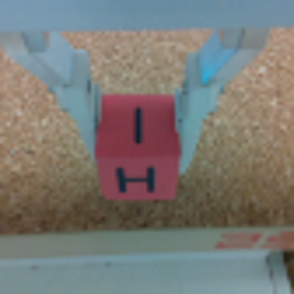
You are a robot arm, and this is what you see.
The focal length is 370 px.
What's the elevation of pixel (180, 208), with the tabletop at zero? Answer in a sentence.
Pixel (180, 208) is 0 millimetres above the tabletop.
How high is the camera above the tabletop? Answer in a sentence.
The camera is 194 millimetres above the tabletop.
